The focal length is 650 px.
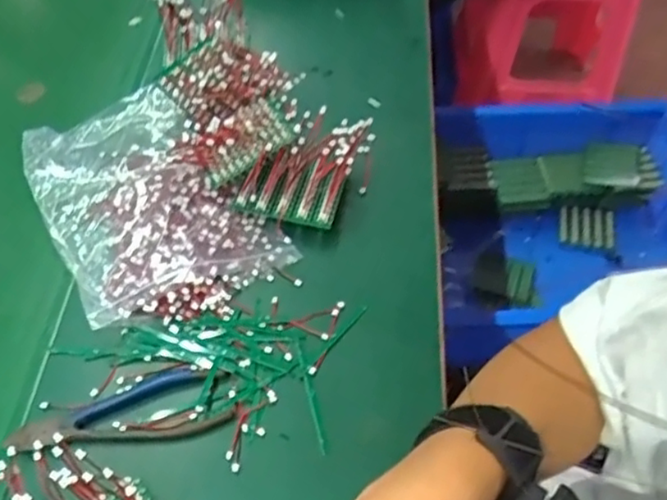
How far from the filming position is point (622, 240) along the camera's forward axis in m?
1.058

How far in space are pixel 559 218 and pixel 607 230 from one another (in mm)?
83

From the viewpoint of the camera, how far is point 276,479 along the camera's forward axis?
43.8cm

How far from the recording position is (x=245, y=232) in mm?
542

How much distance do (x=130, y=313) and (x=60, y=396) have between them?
0.254 feet

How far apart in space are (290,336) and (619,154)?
32.02 inches

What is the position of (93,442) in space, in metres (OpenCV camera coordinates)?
(-0.164, 0.131, 0.441)

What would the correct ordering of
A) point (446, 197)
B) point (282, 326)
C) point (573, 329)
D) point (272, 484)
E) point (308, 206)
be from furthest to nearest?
point (446, 197), point (308, 206), point (282, 326), point (272, 484), point (573, 329)

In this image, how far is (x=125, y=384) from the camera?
46.7 cm

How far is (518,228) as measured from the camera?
1.051 metres

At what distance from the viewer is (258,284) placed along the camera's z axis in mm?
526

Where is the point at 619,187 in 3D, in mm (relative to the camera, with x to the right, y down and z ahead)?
(468, -103, 1065)

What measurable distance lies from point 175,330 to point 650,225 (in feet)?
2.855

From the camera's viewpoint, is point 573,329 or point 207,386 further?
point 207,386

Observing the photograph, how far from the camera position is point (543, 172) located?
1.062 m

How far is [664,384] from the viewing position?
13.29 inches

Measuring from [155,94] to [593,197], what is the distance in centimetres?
75.0

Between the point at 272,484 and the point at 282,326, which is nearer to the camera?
the point at 272,484

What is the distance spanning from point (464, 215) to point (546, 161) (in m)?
0.172

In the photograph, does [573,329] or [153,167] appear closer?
[573,329]

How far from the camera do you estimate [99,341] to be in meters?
0.485

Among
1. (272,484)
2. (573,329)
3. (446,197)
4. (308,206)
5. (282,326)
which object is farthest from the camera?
(446,197)

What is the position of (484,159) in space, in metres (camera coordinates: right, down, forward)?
(0.244, -0.147, 1.051)
